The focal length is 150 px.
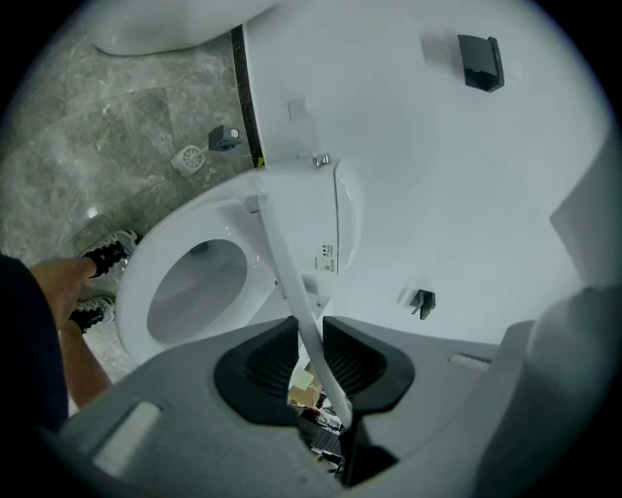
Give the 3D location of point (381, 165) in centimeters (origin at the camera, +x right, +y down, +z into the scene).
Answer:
(29.0, -32.6, 51.2)

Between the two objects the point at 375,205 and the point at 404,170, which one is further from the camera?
the point at 375,205

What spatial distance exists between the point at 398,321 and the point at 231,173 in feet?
4.953

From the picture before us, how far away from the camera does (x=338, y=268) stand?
50.9 centimetres

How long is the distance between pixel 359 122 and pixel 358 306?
1185mm

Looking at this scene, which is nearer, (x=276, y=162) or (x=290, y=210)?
(x=290, y=210)

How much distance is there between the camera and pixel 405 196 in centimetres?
53.3

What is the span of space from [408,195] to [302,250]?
49.2 centimetres

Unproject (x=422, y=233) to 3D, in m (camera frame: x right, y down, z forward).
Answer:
(0.520, -0.058, 0.577)

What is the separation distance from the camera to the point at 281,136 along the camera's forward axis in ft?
2.024

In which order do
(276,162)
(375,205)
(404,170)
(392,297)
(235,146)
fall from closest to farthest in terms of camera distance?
(235,146)
(404,170)
(375,205)
(276,162)
(392,297)

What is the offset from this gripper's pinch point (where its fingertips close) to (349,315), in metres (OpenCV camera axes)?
(0.353, 0.575, 1.121)

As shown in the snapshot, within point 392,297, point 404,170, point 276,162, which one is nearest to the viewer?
point 404,170

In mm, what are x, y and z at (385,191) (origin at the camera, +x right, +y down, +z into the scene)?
(323, -237, 563)

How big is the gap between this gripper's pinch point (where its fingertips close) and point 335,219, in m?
0.334

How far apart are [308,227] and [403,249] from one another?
1.738 feet

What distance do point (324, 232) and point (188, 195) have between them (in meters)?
0.605

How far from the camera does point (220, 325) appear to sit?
1.136ft

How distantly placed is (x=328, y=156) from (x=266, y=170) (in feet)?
0.564

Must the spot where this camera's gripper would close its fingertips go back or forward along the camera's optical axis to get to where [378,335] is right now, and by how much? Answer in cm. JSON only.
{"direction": "back", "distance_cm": 3.8}

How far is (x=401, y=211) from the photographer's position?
0.574 m

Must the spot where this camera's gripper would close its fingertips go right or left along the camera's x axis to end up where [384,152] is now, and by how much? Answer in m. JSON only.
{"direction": "right", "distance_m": 0.283}

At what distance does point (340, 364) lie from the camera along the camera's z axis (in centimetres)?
8.5

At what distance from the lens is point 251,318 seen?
403 mm

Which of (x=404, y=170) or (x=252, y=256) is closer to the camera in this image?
(x=252, y=256)

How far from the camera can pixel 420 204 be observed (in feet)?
1.698

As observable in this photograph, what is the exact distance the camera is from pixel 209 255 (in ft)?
1.584
